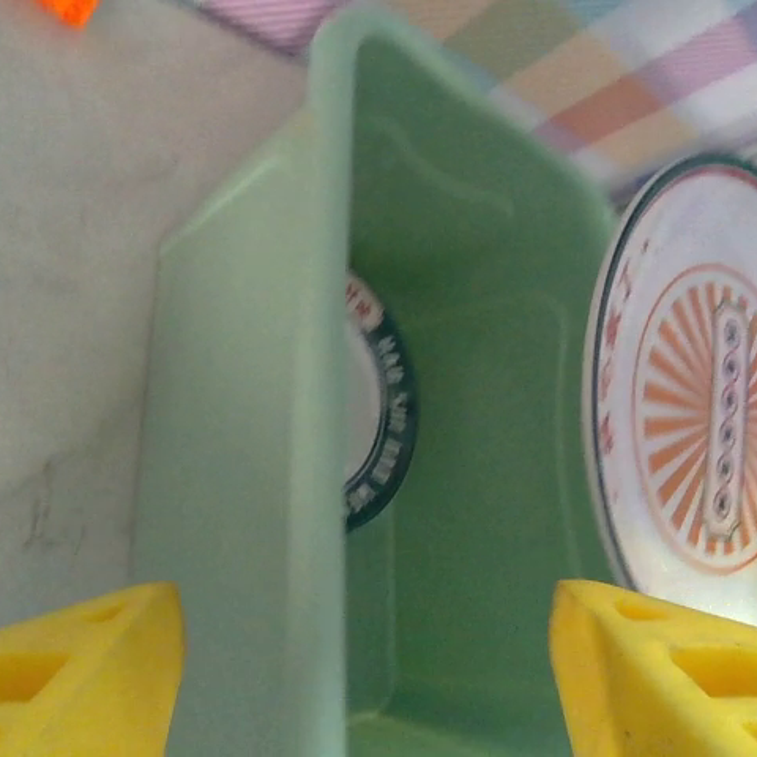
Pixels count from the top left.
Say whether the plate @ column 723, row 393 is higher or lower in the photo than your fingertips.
higher

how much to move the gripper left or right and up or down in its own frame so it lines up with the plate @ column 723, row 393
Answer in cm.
right: 13.3 centimeters and down: 3.1 centimeters

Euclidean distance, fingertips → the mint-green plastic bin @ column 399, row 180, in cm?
~33.0 centimeters

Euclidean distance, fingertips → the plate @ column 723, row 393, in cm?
~19.1 centimeters

